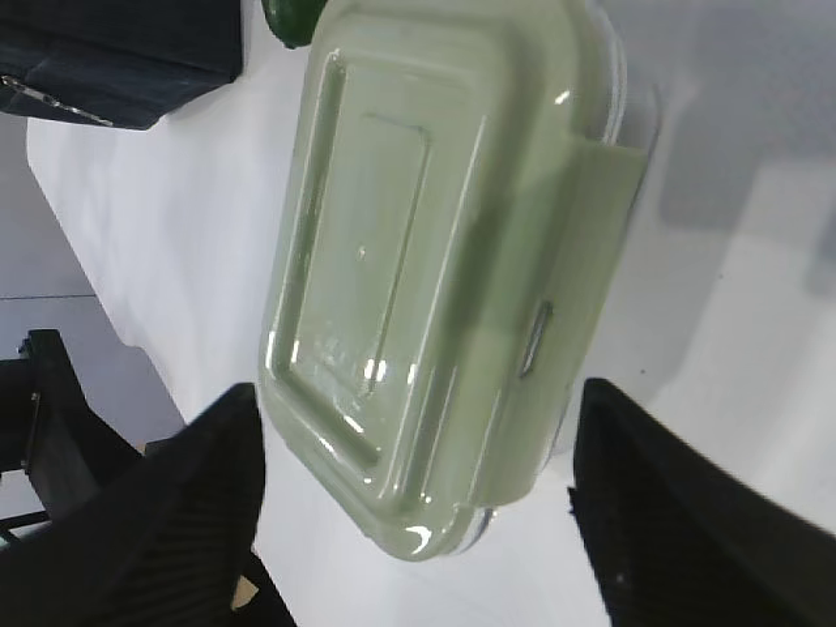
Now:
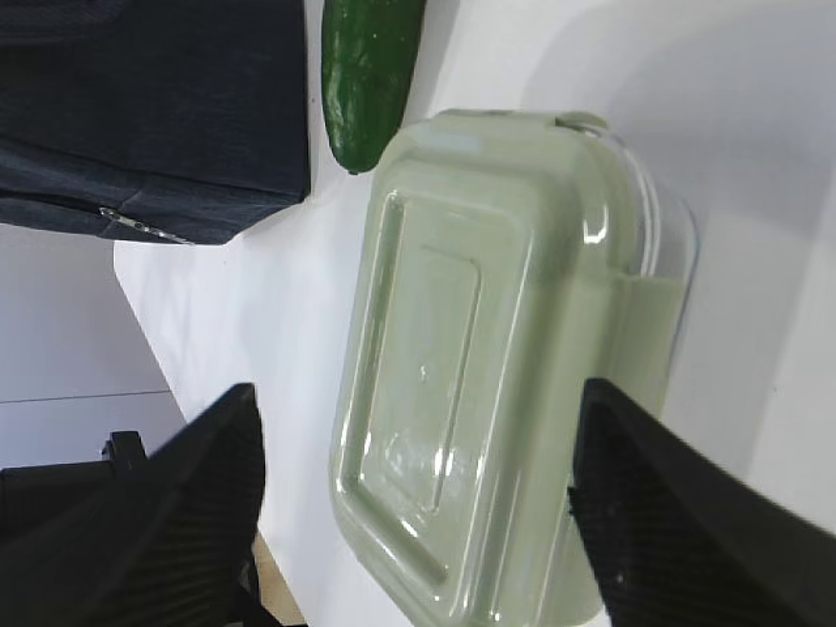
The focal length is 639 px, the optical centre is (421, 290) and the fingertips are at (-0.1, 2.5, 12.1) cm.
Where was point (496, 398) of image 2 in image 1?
[439, 277]
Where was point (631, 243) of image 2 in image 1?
[595, 105]
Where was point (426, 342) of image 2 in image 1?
[366, 221]
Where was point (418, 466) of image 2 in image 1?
[353, 353]
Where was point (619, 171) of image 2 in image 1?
[590, 24]
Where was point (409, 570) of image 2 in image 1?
[340, 453]
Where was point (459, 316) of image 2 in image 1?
[403, 191]
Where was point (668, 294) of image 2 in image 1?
[628, 163]
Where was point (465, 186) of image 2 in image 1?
[417, 42]
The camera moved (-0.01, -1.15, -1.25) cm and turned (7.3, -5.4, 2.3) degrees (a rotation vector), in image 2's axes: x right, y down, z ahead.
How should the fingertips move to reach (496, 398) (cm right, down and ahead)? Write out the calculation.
Same point in image 1: (439, 277)
Lens distortion: small
Corrected for the turn = (439, 277) rotated by (-7.3, 5.4, -2.3) degrees = (501, 357)
Parallax in y = 357 - 398 = -41 px
Pixels from centre = 357 - 290 = 67 px
Depth = (focal length × move down - pixels from centre × move ahead) / parallax = (639 × (-1.15) - 67 × (-1.25)) / (-41) = (-734.85 - (-83.75)) / (-41) = -651.1 / (-41) = 15.9 cm
Right of the camera = (x - centre x) × depth / focal length = (496 - 421) × 15.9 / 639 = 1.9 cm
Down from the camera = (y - centre y) × depth / focal length = (398 - 290) × 15.9 / 639 = 2.7 cm
From the fingertips = (right, down, depth) - fingertips = (1.9, 2.7, 15.9) - (-0.1, 2.5, 12.1) = (2.0, 0.2, 3.8) cm
Would closing now pinch that exact spot? no
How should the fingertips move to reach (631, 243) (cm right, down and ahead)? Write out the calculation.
Same point in image 1: (595, 105)
Lens distortion: small
Corrected for the turn = (595, 105) rotated by (-7.3, 5.4, -2.3) degrees = (649, 178)
Parallax in y = 178 - 243 = -65 px
Pixels from centre = 178 - 290 = -112 px
Depth = (focal length × move down - pixels from centre × move ahead) / parallax = (639 × (-1.15) - (-112) × (-1.25)) / (-65) = (-734.85 - 140) / (-65) = -874.85 / (-65) = 13.5 cm
Right of the camera = (x - centre x) × depth / focal length = (631 - 421) × 13.5 / 639 = 4.4 cm
Down from the camera = (y - centre y) × depth / focal length = (243 - 290) × 13.5 / 639 = -1.0 cm
From the fingertips = (right, down, depth) - fingertips = (4.4, -1.0, 13.5) - (-0.1, 2.5, 12.1) = (4.5, -3.5, 1.4) cm
Would closing now pinch that exact spot? no
